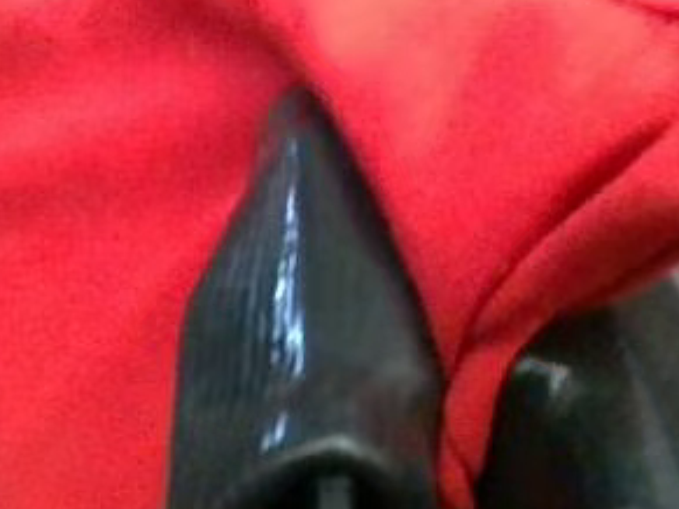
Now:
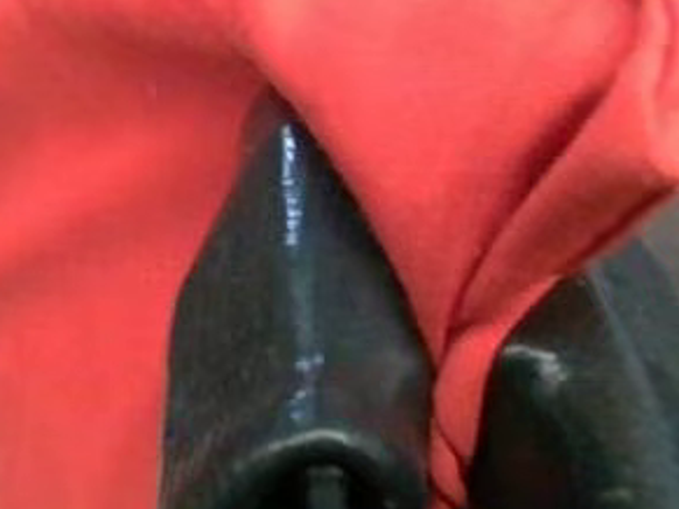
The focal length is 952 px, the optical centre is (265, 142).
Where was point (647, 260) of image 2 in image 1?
on the gripper
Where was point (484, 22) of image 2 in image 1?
moved
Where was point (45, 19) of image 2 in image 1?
moved
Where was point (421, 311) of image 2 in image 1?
on the gripper
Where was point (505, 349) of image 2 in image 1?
on the gripper
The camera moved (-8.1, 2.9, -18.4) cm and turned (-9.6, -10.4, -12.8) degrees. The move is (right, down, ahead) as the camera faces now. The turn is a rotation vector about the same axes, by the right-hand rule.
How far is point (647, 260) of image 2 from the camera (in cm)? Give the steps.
In image 1: it moves with the camera, so can't triangulate
Estimated depth: about 6.4 cm
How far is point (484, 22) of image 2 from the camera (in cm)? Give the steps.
In image 1: it moved, so can't triangulate
Estimated depth: about 6.0 cm
